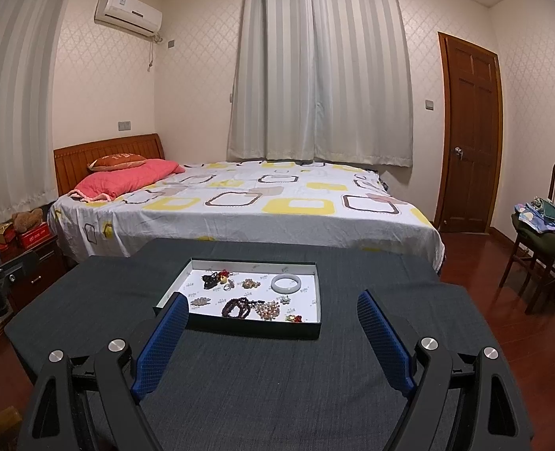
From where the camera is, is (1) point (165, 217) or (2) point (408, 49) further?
(2) point (408, 49)

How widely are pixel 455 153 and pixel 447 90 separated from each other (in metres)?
0.615

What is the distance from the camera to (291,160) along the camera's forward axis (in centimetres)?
210.7

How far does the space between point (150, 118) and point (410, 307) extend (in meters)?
2.694

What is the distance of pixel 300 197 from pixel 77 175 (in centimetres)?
157.9

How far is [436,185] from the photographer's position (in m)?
1.972

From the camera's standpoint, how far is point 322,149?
2.008m

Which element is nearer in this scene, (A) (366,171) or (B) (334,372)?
(B) (334,372)

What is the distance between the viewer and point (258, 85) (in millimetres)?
1900

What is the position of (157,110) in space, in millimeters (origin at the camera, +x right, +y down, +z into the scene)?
(-1279, -1243, 2166)

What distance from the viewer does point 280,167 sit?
1893 millimetres

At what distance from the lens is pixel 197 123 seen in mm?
2171

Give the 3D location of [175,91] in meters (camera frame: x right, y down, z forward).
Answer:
(-1.050, -1.391, 2.071)

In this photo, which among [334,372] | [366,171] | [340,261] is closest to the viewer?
[334,372]

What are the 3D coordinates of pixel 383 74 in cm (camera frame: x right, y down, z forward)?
(92.0, -130.3, 164.8)

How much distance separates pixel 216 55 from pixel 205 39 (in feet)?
0.855

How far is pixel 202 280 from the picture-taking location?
0.569 m

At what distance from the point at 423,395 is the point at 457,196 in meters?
2.591

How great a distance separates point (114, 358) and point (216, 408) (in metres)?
0.294

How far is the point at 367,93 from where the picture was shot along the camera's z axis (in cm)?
172.4

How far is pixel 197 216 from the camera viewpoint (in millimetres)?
863

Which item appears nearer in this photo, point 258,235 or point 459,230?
point 258,235

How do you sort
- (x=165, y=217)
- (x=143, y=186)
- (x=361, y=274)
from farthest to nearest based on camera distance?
(x=143, y=186), (x=165, y=217), (x=361, y=274)
